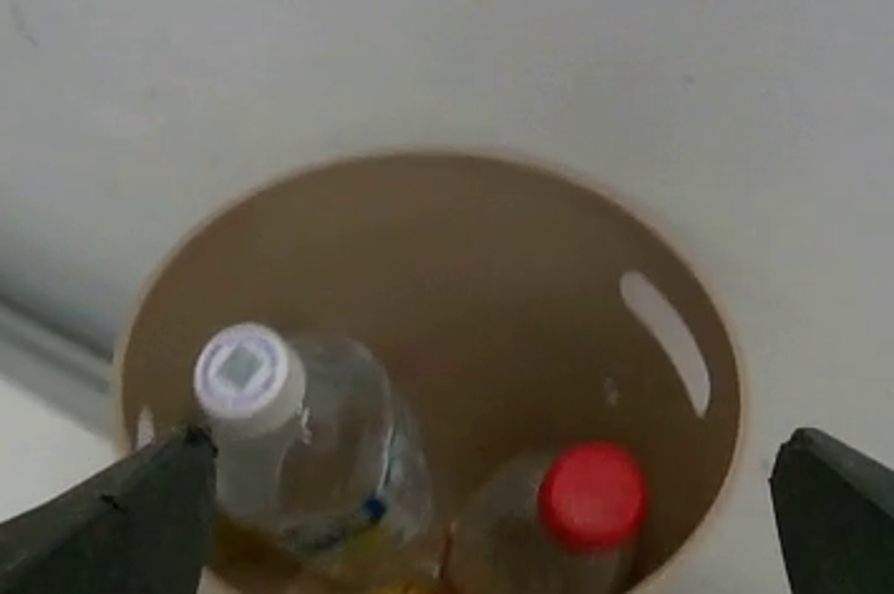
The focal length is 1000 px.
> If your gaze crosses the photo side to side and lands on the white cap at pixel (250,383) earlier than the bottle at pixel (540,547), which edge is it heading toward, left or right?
Right
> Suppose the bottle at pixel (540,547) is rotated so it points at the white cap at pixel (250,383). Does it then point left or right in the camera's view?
Left
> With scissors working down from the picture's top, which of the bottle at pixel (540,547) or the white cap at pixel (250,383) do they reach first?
The white cap
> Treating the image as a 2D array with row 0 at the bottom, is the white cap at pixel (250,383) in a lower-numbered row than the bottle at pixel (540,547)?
No
